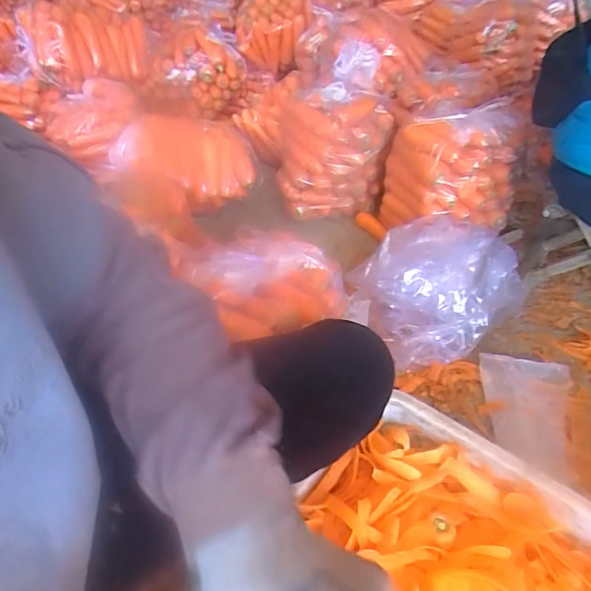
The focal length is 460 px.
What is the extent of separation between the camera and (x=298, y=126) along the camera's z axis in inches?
43.19

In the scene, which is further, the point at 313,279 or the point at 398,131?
the point at 398,131

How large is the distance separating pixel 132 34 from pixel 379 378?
1287 millimetres

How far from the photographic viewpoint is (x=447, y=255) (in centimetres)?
92.1

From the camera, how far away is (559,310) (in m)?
0.96

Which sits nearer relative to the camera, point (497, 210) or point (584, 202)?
point (584, 202)

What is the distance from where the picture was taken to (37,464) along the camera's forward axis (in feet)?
0.62

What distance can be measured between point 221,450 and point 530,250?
1.03 meters

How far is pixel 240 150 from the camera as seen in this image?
1201mm

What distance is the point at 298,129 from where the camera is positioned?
3.615 ft

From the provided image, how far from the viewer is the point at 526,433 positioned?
777mm

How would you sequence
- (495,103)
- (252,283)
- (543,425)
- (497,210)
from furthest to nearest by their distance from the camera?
(497,210) → (495,103) → (543,425) → (252,283)

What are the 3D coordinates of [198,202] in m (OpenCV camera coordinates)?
(-0.258, -0.248, 1.234)

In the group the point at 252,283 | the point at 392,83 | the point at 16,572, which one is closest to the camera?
the point at 16,572

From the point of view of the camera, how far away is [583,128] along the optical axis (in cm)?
68.0

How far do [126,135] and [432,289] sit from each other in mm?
869

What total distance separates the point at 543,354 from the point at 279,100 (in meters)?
0.88

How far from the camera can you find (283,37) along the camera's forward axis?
1.27 m

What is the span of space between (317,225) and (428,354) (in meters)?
0.50

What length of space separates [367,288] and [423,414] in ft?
1.35

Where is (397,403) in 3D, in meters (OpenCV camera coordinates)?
(0.120, 0.127, 0.547)

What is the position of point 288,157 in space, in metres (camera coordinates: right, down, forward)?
(-0.017, -0.344, 1.159)
